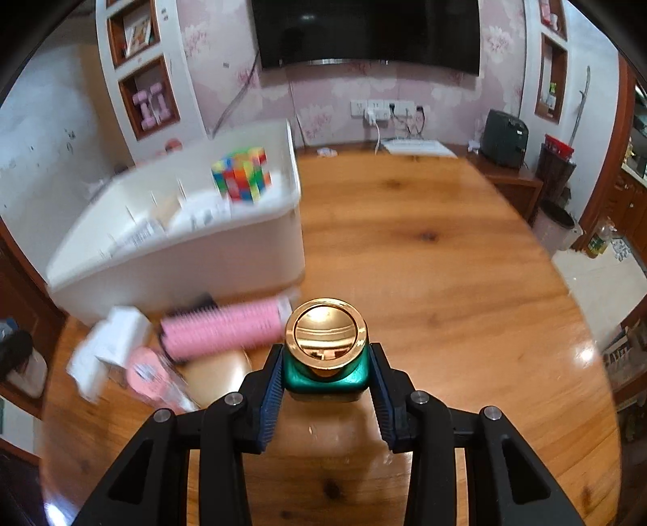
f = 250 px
the gold cap width ... 3 centimeters
distance from camera to the colourful puzzle cube at column 241, row 178 ... 28 centimeters
measured depth of the gold cap ... 10 centimeters
